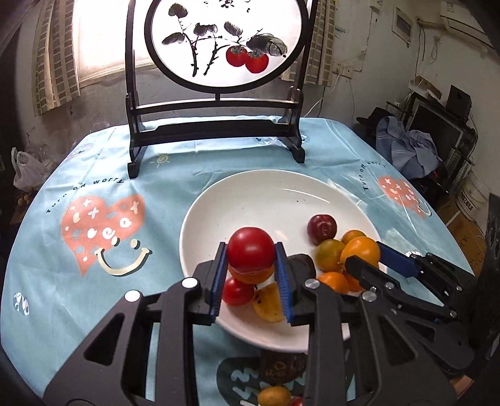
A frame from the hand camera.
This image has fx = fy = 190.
Quick one: is the red tomato at pixel (250,247) under 1.8 inches wide? Yes or no?
Answer: Yes
Is it the red tomato at pixel (250,247) or the light blue cloth at pixel (169,199) that's closer to the camera? Answer in a sentence.
Answer: The red tomato at pixel (250,247) and the light blue cloth at pixel (169,199) differ in depth, and the closer of them is the red tomato.
How far is the white plate at pixel (278,202) located from the red tomato at pixel (250,247) (inches)? Answer in a sentence.
Answer: The estimated distance from the red tomato at pixel (250,247) to the white plate at pixel (278,202) is 7.5 inches.
